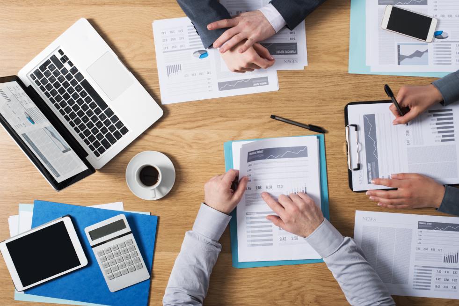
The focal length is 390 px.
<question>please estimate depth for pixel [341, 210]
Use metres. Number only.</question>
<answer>0.972</answer>
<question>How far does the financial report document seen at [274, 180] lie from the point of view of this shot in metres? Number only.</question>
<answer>0.971</answer>
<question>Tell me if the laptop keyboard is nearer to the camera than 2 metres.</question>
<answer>yes</answer>
